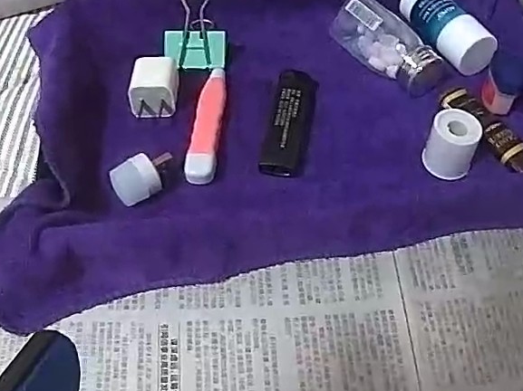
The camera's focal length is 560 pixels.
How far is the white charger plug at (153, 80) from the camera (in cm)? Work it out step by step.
True size ≈ 3.8 cm
Edges: (153, 56), (153, 118)
Size in pixels = 118 - 56 = 62 px
Depth = focal length * true size / size in pixels = 560 * 3.8 / 62 = 34.3 cm
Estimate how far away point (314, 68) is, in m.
0.367
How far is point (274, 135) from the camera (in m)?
0.315
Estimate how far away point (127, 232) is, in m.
0.246
